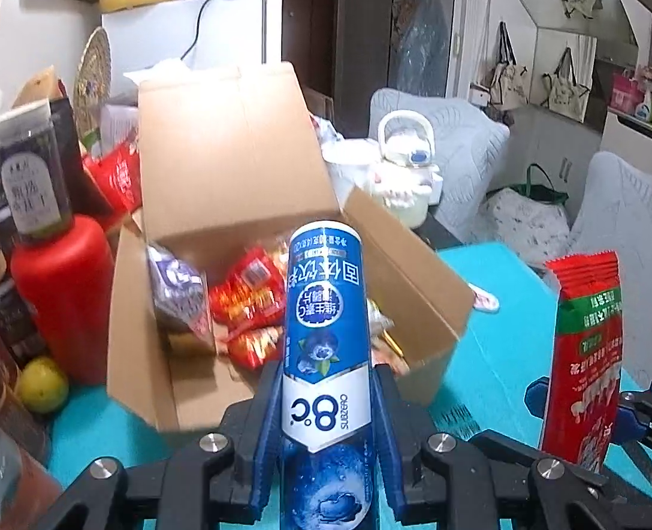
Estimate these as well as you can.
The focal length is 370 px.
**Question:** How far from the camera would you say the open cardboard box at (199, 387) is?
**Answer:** ~31.9 cm.

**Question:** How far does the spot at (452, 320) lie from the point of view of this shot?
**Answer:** ~28.3 cm.

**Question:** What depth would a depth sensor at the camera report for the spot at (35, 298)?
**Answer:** ~23.6 cm.

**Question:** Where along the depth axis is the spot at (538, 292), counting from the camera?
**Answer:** ~44.6 cm.

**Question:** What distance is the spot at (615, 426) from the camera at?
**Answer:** ~10.2 cm.

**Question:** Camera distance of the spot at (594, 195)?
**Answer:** ~59.2 cm.

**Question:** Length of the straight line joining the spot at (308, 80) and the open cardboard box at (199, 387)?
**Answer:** ~389.6 cm.

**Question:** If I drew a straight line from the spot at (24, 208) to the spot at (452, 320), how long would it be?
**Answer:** ~36.1 cm.

